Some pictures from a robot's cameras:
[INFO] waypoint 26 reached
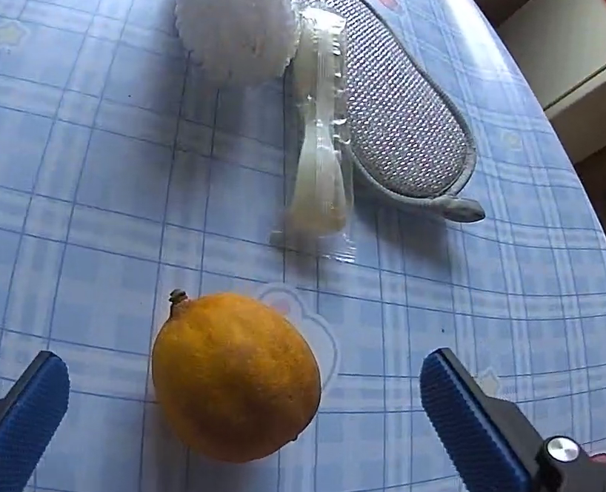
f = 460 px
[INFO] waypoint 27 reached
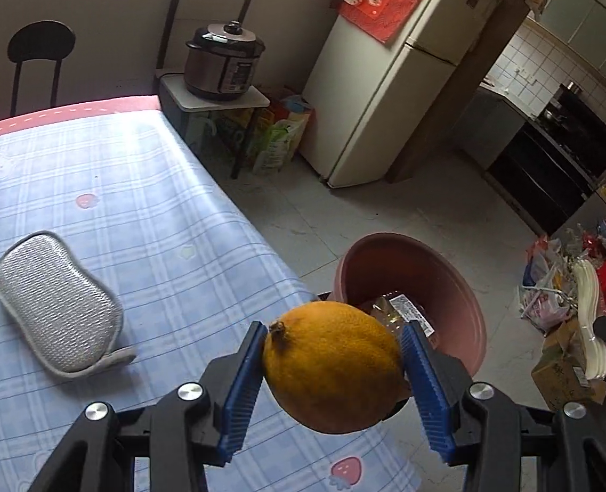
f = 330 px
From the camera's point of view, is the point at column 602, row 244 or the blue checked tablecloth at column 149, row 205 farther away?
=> the point at column 602, row 244
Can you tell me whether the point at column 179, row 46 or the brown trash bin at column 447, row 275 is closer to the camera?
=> the brown trash bin at column 447, row 275
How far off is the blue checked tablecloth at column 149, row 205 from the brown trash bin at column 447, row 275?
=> around 45.8 centimetres
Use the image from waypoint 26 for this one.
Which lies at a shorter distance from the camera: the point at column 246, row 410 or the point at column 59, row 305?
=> the point at column 246, row 410
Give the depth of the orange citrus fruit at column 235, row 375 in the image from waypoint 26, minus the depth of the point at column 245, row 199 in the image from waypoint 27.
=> -134.7 centimetres
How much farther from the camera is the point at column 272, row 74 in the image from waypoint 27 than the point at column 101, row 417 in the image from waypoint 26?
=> 145.3 centimetres
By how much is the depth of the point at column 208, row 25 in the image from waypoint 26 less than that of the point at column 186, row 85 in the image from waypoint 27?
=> 93.8 centimetres
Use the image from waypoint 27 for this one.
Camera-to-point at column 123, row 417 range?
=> around 6.8 centimetres
